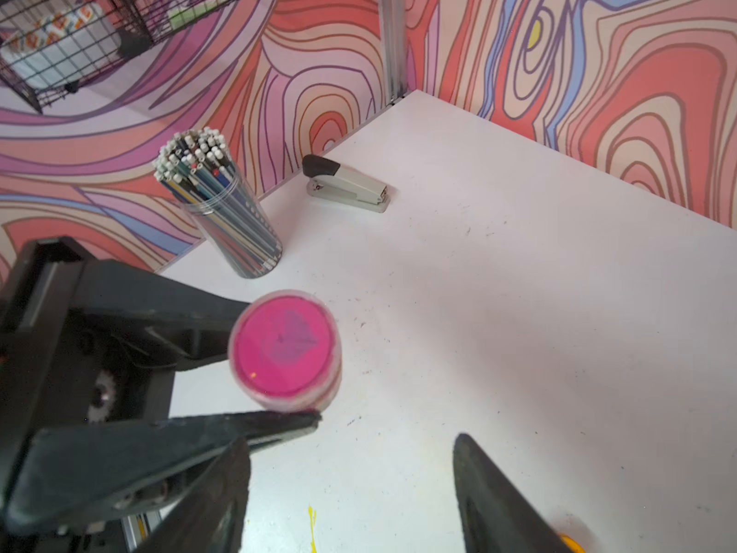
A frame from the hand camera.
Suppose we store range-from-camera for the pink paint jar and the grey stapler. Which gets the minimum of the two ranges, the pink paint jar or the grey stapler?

the pink paint jar

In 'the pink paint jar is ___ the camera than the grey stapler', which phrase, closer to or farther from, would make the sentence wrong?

farther from

